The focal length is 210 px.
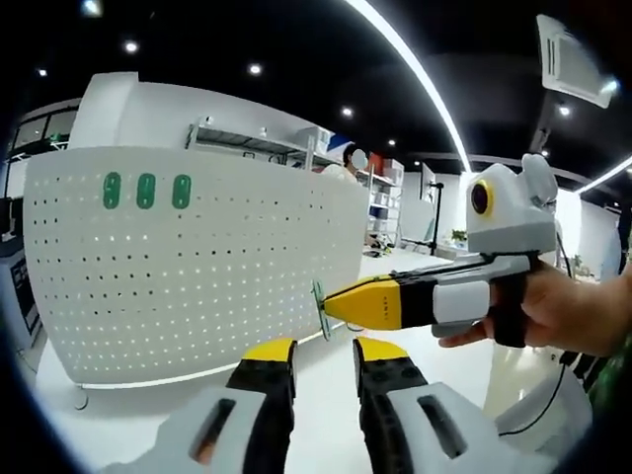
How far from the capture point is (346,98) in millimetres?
2816

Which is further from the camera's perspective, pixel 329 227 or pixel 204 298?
pixel 329 227

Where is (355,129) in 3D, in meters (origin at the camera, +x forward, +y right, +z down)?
(3.902, 0.729, -2.355)

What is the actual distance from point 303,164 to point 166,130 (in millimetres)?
2154

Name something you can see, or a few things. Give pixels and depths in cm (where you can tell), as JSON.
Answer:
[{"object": "small green hook assembly", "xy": [319, 296]}, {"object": "white perforated mounting plate", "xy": [198, 267], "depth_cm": 26.3}, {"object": "person", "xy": [347, 169]}]

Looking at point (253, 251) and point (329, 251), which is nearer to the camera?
point (253, 251)

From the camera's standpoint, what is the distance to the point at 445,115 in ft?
6.868

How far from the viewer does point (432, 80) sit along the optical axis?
1454 mm

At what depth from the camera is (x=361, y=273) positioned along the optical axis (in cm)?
106.6

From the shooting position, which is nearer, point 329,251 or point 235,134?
point 329,251

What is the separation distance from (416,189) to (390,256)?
4404 mm

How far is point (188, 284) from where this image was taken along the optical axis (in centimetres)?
25.4

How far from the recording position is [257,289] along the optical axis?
13.47 inches

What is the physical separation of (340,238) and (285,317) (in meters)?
0.209

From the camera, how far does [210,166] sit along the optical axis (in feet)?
0.809

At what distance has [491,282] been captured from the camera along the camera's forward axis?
8.6 cm

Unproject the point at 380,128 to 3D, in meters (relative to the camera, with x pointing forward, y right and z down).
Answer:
(3.821, 1.251, -2.384)

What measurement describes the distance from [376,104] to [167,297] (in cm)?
376.0
